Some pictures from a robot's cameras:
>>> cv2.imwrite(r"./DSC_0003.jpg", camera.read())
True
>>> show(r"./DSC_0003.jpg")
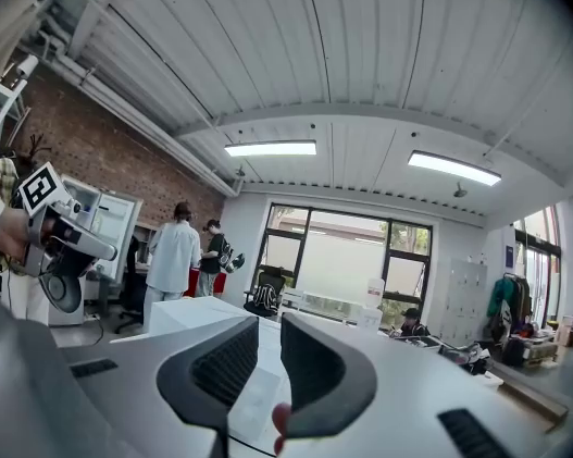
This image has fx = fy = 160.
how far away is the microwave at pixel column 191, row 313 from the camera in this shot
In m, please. 0.44
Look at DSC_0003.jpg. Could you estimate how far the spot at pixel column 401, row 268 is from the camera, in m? 2.90
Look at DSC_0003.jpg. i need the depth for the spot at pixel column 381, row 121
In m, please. 1.31
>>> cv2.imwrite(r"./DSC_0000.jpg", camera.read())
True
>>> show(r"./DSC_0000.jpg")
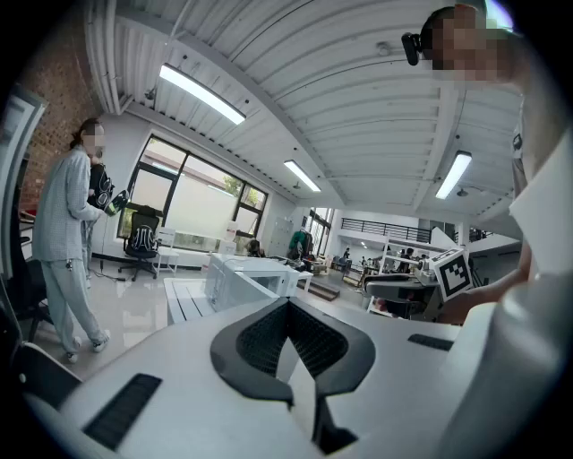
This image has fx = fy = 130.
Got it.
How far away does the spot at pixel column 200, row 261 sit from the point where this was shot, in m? 2.81
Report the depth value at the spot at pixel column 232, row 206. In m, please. 3.63
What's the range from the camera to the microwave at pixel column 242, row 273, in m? 0.54
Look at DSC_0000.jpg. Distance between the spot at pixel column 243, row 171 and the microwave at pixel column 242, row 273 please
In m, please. 3.42
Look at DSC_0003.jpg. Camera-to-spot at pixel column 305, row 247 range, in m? 3.46
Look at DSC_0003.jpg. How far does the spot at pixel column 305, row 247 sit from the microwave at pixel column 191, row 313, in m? 3.10
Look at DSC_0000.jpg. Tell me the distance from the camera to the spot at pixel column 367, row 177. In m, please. 2.34
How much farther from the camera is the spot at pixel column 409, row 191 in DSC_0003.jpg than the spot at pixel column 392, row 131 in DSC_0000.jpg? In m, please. 1.25
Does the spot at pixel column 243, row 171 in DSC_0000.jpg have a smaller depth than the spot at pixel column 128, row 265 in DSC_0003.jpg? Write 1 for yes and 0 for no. 0
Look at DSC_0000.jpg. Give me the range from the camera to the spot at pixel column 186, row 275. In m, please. 2.31
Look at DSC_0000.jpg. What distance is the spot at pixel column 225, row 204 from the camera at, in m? 3.44
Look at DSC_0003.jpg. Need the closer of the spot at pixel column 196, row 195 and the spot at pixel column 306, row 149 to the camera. spot at pixel column 306, row 149
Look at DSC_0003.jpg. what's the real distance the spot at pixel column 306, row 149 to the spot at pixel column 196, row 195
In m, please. 2.40
